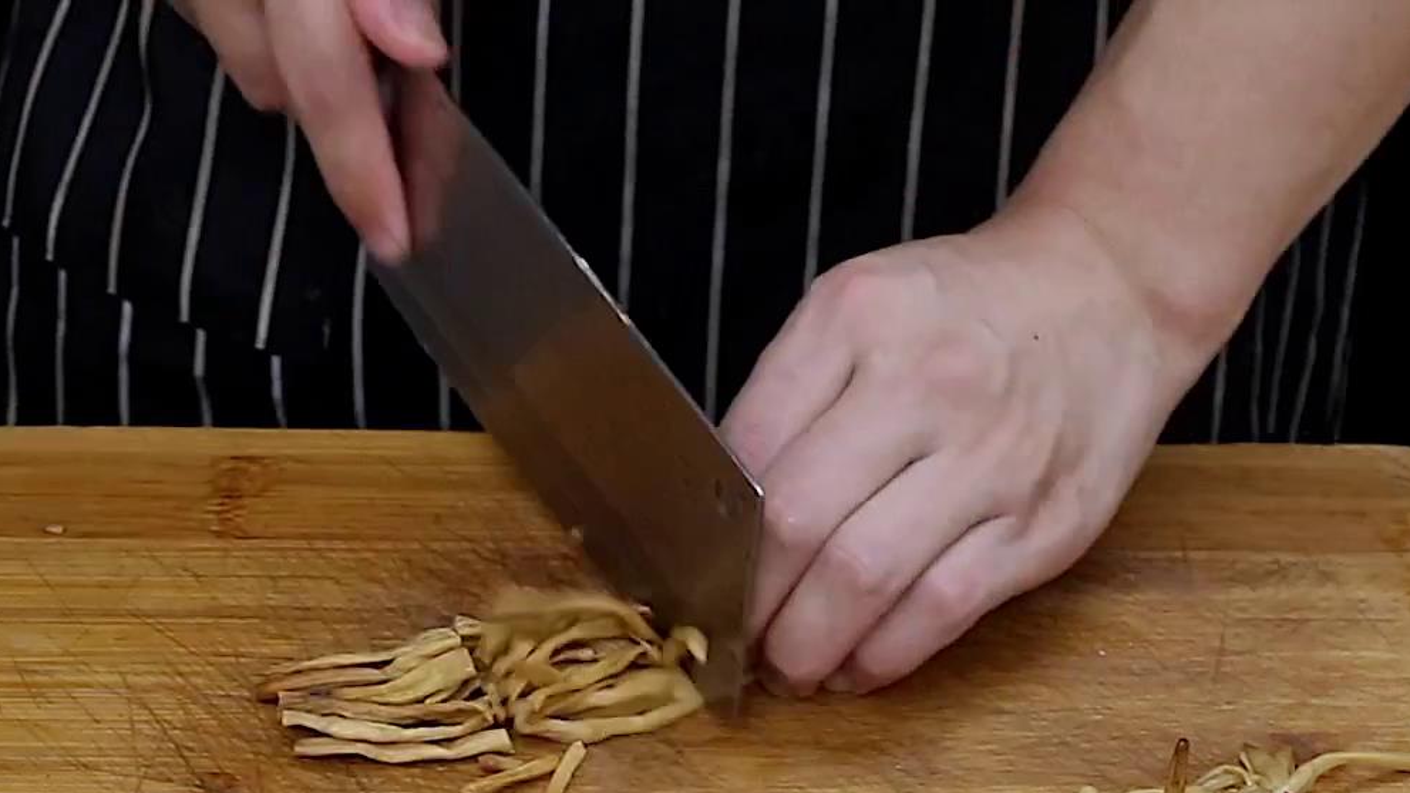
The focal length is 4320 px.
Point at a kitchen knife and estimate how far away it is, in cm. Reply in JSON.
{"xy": [572, 386], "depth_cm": 105.4}
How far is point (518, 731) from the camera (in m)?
1.02
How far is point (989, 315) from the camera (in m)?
1.04
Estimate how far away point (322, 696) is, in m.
1.02
